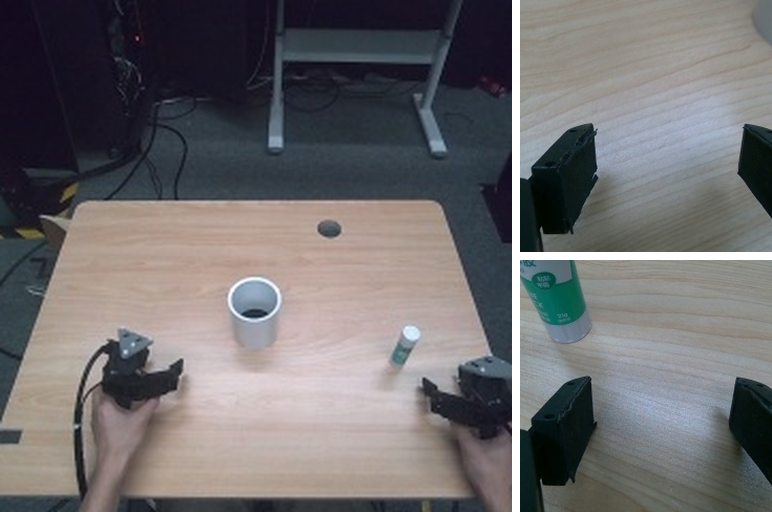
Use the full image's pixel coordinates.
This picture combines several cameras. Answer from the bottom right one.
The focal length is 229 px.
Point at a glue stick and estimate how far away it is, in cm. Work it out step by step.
Pixel: (557, 299)
Edge pixels: (534, 306), (578, 282)
Apparent span = √((578 − 534)² + (306 − 282)²) = 50 px
Actual span ≈ 2.4 cm
Depth = focal length × actual span ÷ apparent span = 229 × 2.4 ÷ 50 = 11.0 cm
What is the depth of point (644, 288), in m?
0.15
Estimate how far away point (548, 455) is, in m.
0.07
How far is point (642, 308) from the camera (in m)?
0.14
